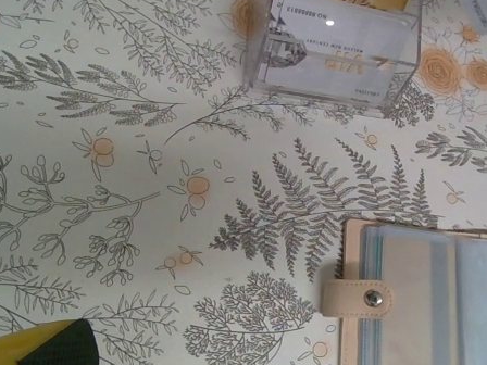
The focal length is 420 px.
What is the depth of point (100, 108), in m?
0.25
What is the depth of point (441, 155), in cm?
31.4
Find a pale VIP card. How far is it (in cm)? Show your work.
Location: (340, 30)
Endpoints: (325, 94), (344, 3)
Apparent span = sqrt((344 - 325)**2 + (94 - 3)**2) = 93 px
Physical span ~ 5.8 cm
Depth = focal length * physical span / apparent span = 420 * 5.8 / 93 = 26.2 cm
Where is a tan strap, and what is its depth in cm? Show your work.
Location: (348, 299)
Endpoints: (323, 298), (393, 300)
Apparent span = sqrt((393 - 323)**2 + (300 - 298)**2) = 70 px
Physical span ~ 4.0 cm
Depth = focal length * physical span / apparent span = 420 * 4.0 / 70 = 24.0 cm
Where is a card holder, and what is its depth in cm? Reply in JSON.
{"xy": [454, 288], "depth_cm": 27.4}
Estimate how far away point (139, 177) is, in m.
0.24
